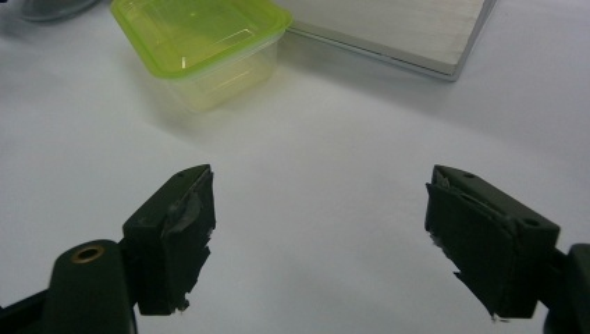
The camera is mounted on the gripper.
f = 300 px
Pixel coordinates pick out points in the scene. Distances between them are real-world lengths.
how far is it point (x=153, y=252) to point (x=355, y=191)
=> 15.0 cm
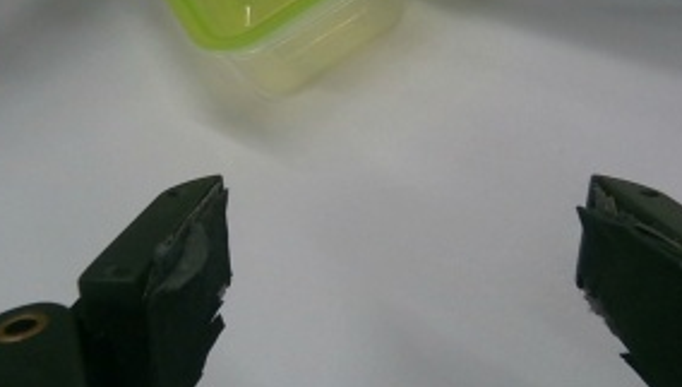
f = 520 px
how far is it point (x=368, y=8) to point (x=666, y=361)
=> 21.4 cm
